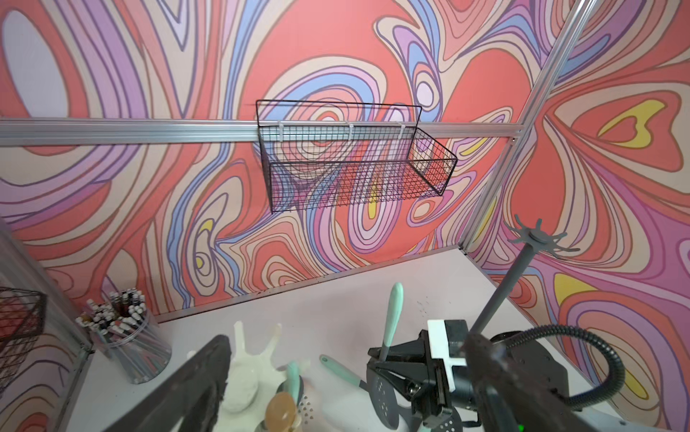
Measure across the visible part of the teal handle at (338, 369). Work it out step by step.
Actual size ≈ 10.6 cm
Edge pixels: (319, 357), (359, 383)
Size in pixels = √((359 - 319)² + (383 - 357)²) = 48 px
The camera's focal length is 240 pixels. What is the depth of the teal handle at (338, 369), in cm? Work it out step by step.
Distance from the camera = focal length · actual size / size in pixels = 240 · 10.6 / 48 = 53.0 cm
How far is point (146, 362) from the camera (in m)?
0.486
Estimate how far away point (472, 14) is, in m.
0.540
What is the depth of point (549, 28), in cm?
61.7
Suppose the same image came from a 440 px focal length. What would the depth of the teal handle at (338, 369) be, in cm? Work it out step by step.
Distance from the camera = focal length · actual size / size in pixels = 440 · 10.6 / 48 = 97.2 cm
